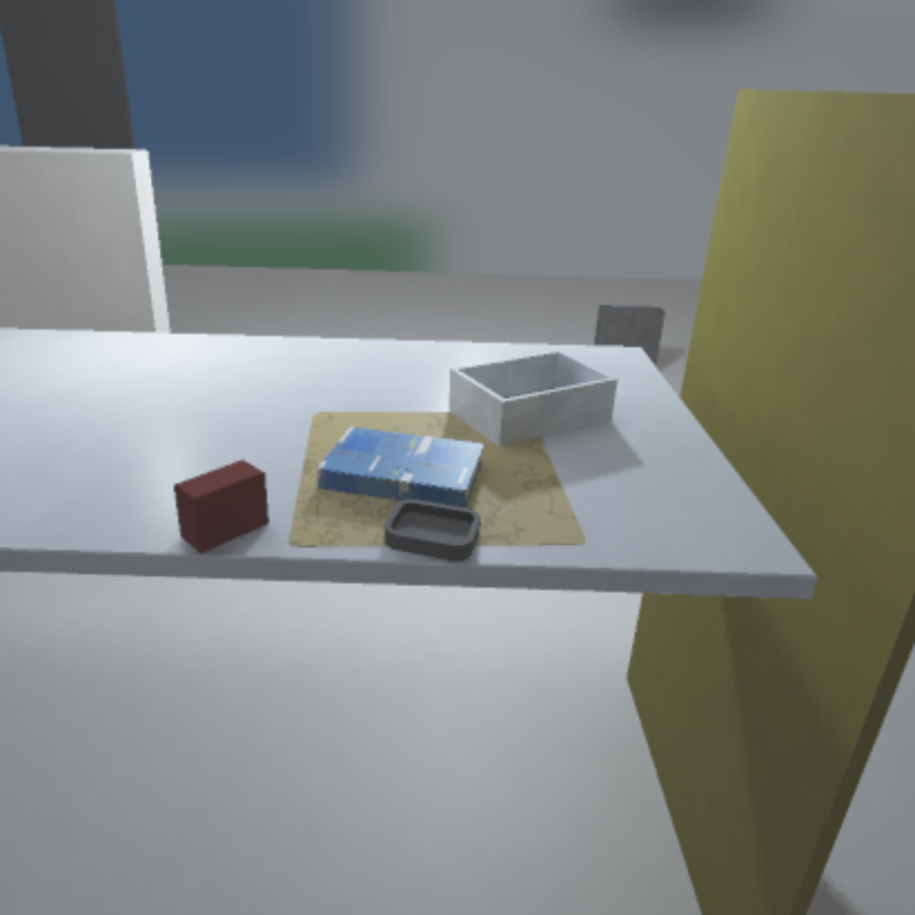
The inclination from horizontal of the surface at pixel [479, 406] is 90 deg.
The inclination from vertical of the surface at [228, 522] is 0 deg.
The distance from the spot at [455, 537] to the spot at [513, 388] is 0.40 m.
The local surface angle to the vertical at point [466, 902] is 90 deg.
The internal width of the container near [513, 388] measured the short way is 0.12 m.
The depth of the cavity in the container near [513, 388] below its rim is 0.06 m.
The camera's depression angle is 27 deg.
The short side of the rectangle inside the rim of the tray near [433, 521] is 0.06 m.
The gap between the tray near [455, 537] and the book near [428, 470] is 0.02 m.
